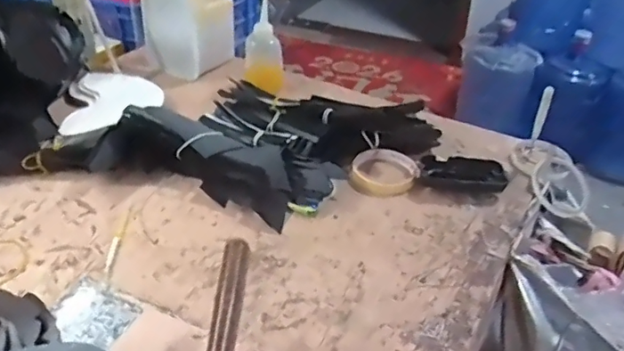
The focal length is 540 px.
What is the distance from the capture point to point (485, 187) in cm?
67.7

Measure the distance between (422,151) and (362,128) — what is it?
0.092 m

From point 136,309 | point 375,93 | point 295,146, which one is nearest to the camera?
point 136,309

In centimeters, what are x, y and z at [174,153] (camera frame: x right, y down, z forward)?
(-17.6, -2.8, 69.0)

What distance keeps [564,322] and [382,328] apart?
252 mm

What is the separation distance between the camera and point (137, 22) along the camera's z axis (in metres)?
0.949

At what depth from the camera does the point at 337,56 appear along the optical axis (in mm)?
2680

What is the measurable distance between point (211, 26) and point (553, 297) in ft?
2.129

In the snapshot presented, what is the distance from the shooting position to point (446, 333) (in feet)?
1.675

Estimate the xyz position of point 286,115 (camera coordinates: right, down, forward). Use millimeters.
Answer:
(-36, -84, 754)

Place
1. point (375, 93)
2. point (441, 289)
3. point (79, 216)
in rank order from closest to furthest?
1. point (441, 289)
2. point (79, 216)
3. point (375, 93)

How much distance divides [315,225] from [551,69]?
138.5 cm

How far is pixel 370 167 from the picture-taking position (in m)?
0.722

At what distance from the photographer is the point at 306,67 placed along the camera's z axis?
8.483 feet

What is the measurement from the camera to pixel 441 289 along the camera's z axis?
553mm

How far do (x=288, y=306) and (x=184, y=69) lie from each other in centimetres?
54.4

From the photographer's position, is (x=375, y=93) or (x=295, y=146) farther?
(x=375, y=93)

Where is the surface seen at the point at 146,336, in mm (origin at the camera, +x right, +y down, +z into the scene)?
(-147, 142, 475)

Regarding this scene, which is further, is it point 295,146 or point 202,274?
point 295,146

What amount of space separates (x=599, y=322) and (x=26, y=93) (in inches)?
30.38

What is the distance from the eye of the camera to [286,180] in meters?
0.648

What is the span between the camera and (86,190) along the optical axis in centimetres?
66.9
